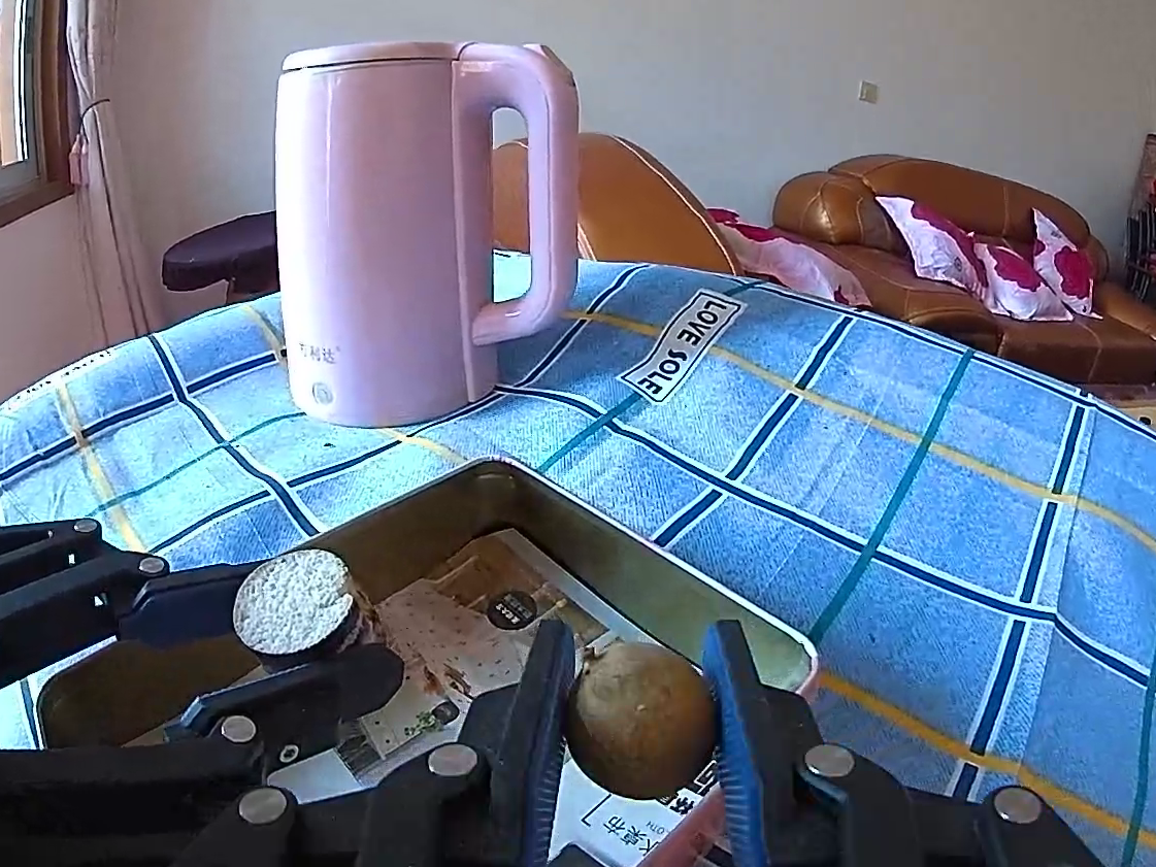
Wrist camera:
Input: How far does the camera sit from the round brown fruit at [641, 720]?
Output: 9.4cm
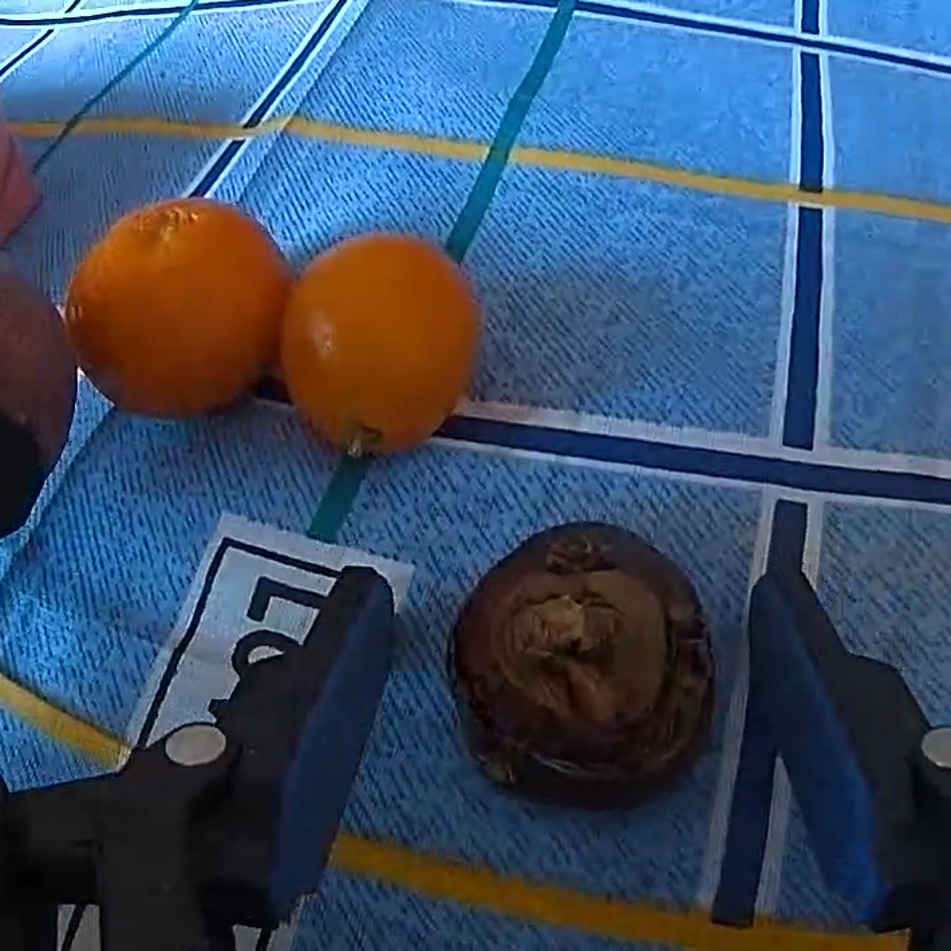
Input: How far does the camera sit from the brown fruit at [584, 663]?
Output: 9.9cm
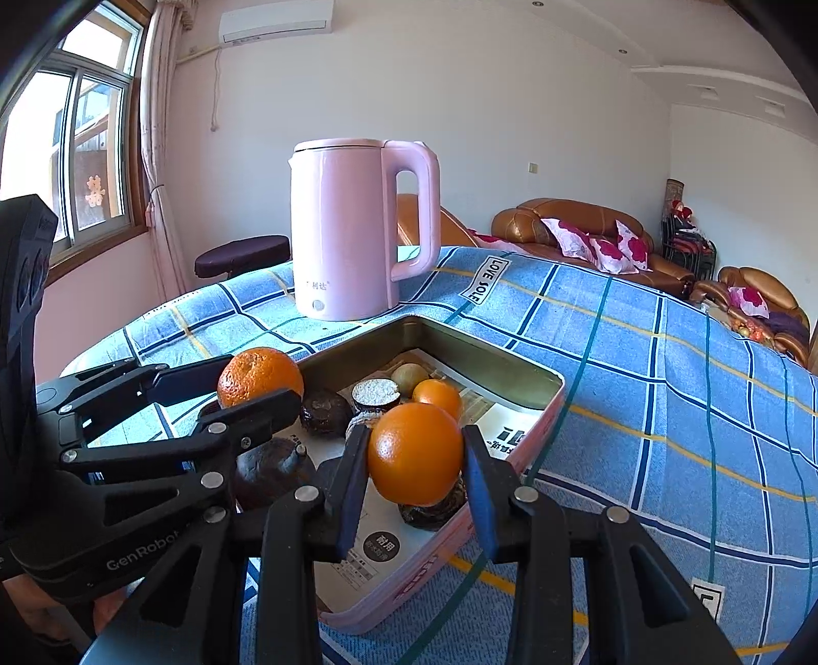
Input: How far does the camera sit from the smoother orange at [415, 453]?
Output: 10.2cm
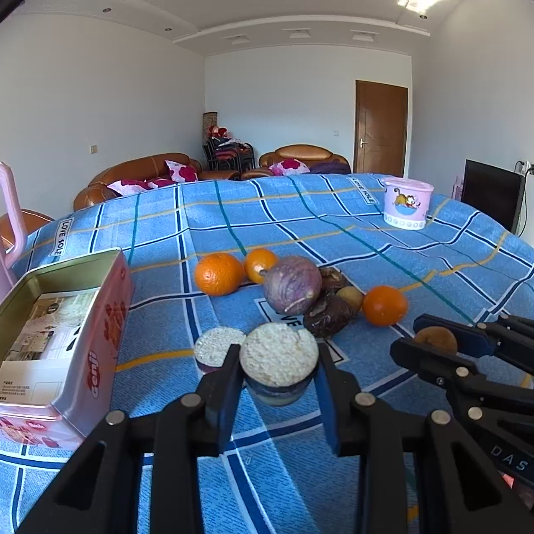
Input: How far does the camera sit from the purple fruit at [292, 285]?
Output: 19.0cm
